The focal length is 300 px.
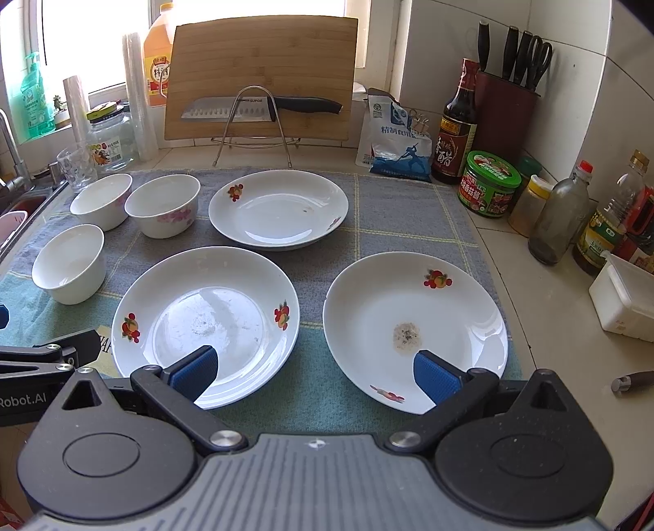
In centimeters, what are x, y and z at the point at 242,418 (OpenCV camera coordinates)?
(-6.0, 11.3, 22.5)

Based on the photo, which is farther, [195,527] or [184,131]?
[184,131]

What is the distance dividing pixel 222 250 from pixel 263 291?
6.4 centimetres

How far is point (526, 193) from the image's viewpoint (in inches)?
15.65

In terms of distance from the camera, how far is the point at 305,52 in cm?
43.1

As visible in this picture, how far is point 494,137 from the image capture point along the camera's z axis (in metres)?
0.45

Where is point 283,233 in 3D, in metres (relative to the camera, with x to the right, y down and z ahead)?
(-0.041, -0.058, 0.381)

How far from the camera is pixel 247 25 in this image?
15.93 inches

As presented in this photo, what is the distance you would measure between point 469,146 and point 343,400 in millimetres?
479

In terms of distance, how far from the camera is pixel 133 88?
1.436 feet

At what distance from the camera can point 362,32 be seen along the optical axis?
49.7 centimetres

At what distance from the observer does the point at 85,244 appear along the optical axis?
308mm

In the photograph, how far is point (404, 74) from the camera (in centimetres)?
47.8

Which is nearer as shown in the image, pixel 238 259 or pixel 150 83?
pixel 238 259

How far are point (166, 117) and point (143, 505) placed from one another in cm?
62.2

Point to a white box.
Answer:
(626, 302)

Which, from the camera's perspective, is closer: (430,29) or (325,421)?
(325,421)

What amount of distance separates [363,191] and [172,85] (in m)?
0.42
